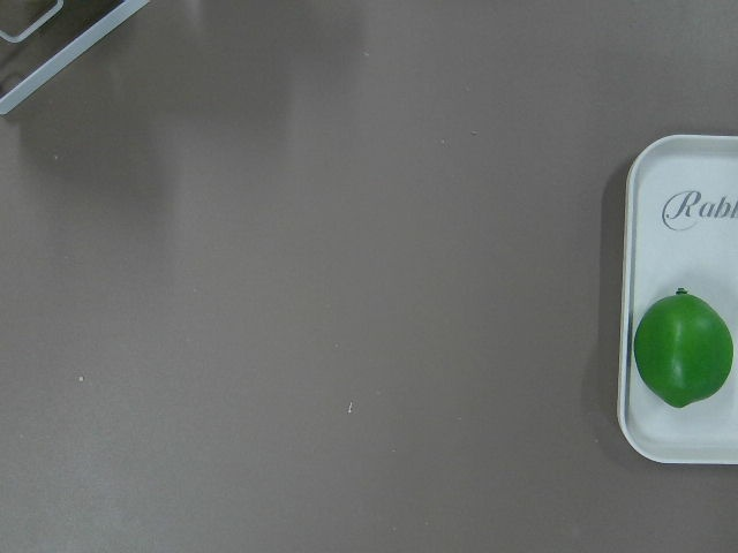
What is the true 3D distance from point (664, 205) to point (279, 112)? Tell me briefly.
27.1cm or so.

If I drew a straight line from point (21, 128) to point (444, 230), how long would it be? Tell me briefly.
Just about 29.9cm.

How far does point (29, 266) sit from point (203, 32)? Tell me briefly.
About 20.0cm, straight-line.

